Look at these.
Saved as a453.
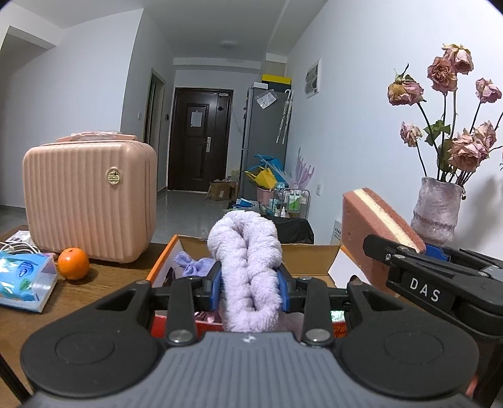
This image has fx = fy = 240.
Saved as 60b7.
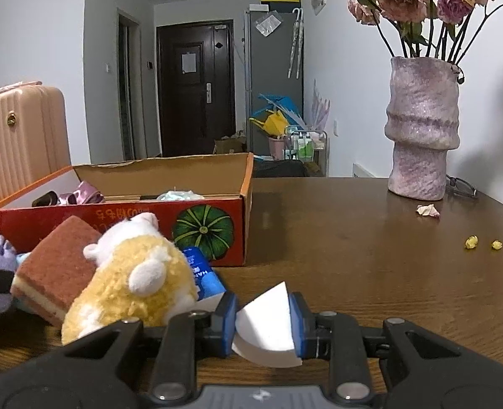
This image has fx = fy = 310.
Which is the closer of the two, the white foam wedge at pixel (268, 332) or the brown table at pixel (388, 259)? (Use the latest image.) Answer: white foam wedge
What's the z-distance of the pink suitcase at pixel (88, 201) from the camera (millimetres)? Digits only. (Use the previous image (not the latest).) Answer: 356
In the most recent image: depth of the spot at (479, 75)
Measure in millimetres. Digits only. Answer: 505
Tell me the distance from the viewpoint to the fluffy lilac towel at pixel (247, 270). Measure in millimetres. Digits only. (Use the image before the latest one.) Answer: 131
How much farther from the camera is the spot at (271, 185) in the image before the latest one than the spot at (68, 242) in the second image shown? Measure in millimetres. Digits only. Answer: 2276
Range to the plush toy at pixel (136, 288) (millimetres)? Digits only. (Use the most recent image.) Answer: 156
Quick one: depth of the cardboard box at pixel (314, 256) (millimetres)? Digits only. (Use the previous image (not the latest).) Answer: 452
